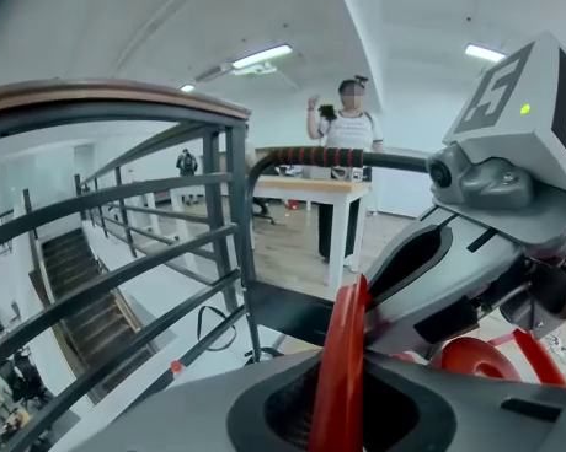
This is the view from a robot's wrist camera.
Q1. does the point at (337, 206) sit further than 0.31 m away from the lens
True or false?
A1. True.

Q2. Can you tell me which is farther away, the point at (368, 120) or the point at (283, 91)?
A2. The point at (283, 91) is more distant.

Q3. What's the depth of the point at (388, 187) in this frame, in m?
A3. Somewhere near 3.55 m.

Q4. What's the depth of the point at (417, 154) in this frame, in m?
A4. It's roughly 3.01 m from the lens.

